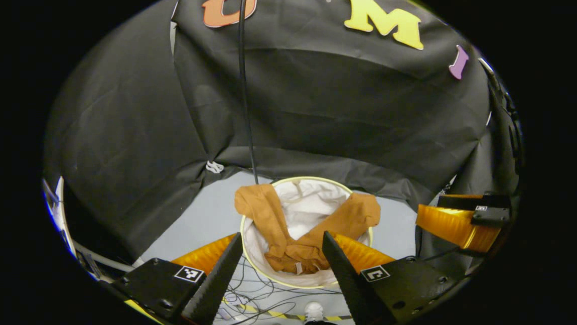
Query: Does point (199, 270) lie farther from the camera than point (183, 196)? Yes or no?
Result: no
Query: Does point (379, 93) lie farther from the camera than point (358, 136)? Yes or no?
Result: no
Query: Does point (267, 48) lie farther from the camera than point (302, 137)? Yes or no?
Result: no
Query: I want to know how far point (397, 207) is from the camera. [cm] Leave out the unit.
Result: 81.0
